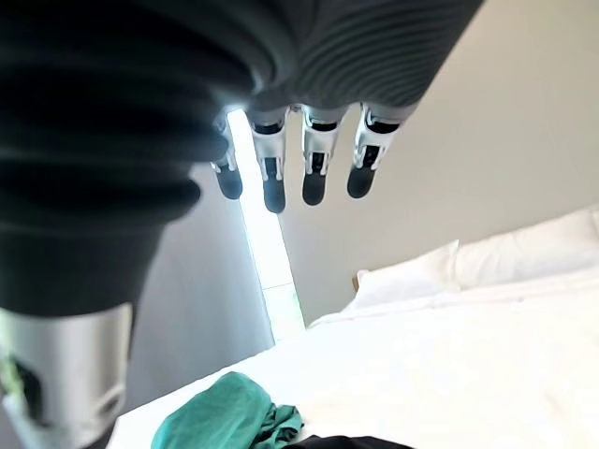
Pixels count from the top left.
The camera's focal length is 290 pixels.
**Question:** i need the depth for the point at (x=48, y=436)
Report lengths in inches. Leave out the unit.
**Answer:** 2.8

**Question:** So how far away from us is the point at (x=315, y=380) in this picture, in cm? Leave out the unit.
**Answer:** 61.2

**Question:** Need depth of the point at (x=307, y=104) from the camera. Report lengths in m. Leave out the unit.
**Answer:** 0.096

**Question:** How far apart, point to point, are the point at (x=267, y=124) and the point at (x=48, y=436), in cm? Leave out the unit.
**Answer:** 14.2

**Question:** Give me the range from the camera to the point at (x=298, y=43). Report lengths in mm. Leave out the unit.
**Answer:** 68

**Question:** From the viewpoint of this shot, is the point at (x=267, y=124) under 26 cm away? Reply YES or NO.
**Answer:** YES

